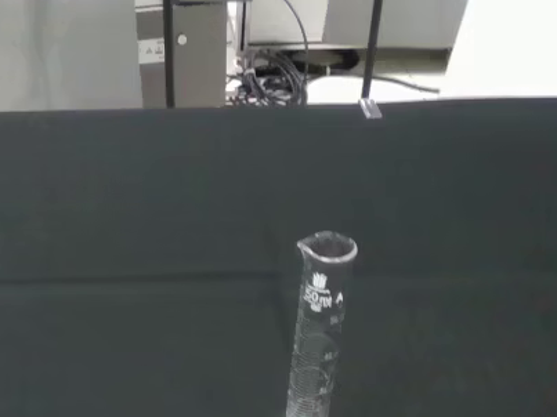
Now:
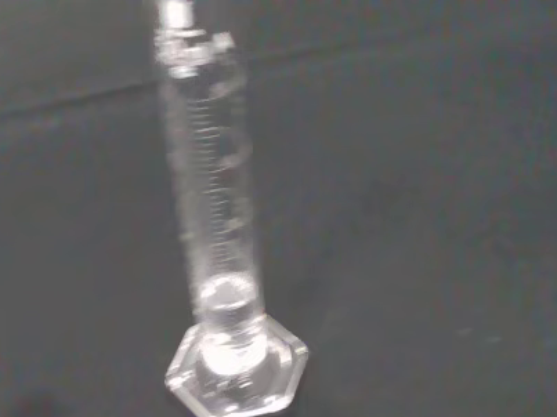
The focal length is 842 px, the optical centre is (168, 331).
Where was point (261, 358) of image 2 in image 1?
out of view
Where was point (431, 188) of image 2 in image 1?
[433, 379]
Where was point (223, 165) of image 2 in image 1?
[324, 357]
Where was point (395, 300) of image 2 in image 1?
out of view
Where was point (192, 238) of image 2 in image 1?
[291, 393]
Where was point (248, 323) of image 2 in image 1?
out of view
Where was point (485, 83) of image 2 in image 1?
[475, 311]
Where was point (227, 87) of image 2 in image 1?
[336, 319]
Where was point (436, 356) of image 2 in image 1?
out of view
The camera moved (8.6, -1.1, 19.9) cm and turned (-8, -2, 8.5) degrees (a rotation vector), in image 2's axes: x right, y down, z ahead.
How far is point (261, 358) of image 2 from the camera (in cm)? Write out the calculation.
In image 1: out of view, so can't triangulate
Depth by eye ≈ 37.7 cm
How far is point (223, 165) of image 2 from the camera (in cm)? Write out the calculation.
In image 1: (324, 357)
Lens distortion: small
Corrected for the turn = (324, 357) rotated by (8, 2, -8.5) degrees = (349, 213)
Disparity in x = 349 - 223 = 126 px
Pixels from centre = 349 - 168 = 181 px
Depth = (focal length · move right - pixels from centre · move ahead) / disparity = (842 · 8.6 - 181 · 19.9) / 126 = (7241.2 - 3601.9) / 126 = 3639.3 / 126 = 28.9 cm
